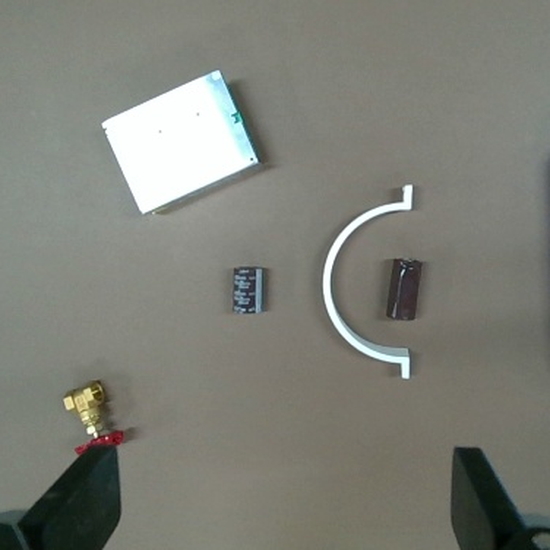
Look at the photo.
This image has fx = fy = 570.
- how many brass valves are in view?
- Just one
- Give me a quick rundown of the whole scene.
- A handful of hardware parts are spread out on a plain grey-brown surface: a silver metal box, a white C-shaped bracket, two dark cylindrical capacitors and a brass valve with a red handle. Two black gripper fingers show at the bottom corners, and neither is holding anything.
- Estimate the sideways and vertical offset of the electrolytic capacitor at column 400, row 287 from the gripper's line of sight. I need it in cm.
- Right by 9 cm, up by 0 cm.
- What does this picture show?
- It's a view looking down past a robot gripper's black fingers at a few loose electrical and plumbing parts on a plain surface.
